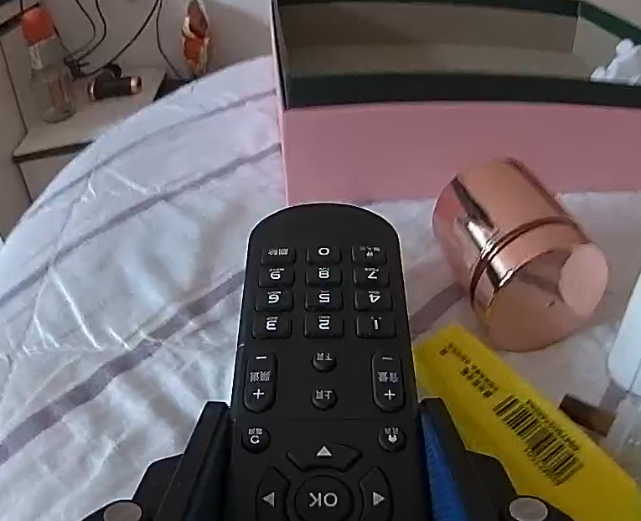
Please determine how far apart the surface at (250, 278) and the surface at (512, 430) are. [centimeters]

8.0 cm

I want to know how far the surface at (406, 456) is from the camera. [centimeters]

9.9 cm

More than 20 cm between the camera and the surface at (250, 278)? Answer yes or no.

no

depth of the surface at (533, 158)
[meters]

0.218 m

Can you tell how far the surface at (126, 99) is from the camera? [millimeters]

1063 mm

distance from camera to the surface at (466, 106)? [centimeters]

20.0 cm

